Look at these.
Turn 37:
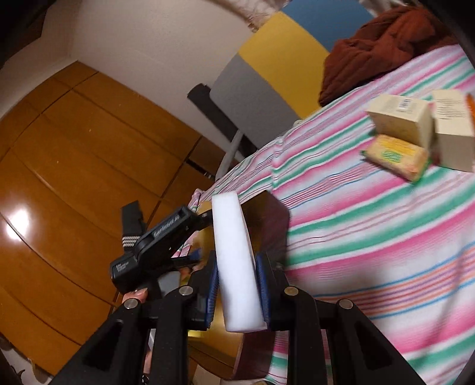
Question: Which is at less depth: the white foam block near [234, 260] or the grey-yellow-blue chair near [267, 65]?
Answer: The white foam block

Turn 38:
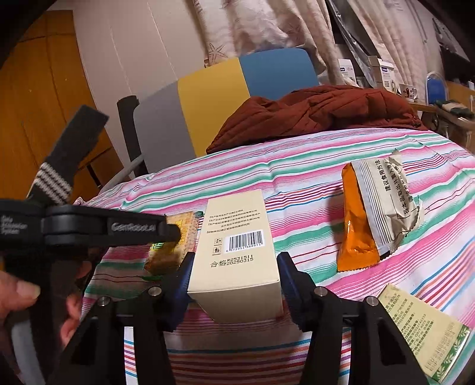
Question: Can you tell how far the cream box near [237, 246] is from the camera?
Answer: 0.109 meters

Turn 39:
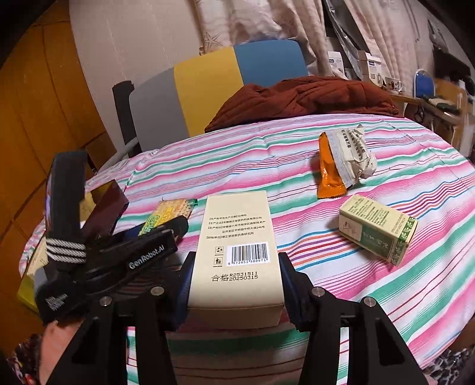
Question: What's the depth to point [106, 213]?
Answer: 0.232 meters

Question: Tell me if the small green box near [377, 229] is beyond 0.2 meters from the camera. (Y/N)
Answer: N

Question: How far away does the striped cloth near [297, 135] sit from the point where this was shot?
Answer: 0.342 meters

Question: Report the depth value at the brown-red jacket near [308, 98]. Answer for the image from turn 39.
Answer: 0.409 meters

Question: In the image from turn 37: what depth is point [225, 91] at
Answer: 0.961 meters

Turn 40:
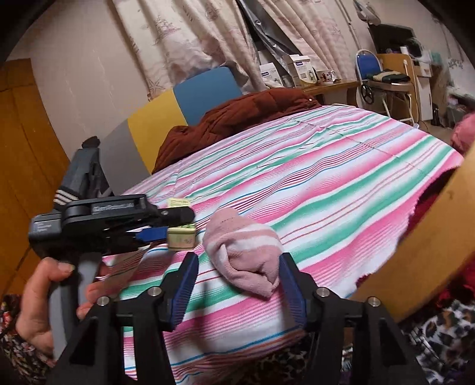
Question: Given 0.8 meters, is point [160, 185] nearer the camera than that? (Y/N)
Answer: Y

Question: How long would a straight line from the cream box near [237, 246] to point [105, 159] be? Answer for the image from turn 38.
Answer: 1.612 meters

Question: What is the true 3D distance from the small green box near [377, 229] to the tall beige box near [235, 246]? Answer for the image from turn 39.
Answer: 0.107 meters

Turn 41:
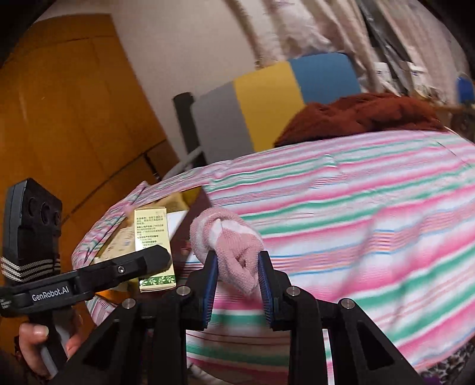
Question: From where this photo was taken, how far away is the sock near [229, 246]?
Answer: 0.117 meters

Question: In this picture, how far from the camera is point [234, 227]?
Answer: 0.127 meters

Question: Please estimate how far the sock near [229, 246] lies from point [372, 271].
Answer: 0.154 meters

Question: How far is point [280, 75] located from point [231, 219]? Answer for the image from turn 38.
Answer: 0.926 meters

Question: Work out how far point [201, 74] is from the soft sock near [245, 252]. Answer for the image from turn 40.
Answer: 1.207 meters

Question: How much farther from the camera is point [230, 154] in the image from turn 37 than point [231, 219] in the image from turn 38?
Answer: 0.877 meters

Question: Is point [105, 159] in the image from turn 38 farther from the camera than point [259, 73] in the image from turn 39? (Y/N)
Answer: Y

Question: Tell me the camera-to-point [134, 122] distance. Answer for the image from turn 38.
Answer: 0.968 meters

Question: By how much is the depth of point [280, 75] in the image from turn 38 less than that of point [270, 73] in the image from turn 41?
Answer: 0.128 meters

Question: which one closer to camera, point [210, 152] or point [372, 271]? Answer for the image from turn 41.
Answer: Point [372, 271]

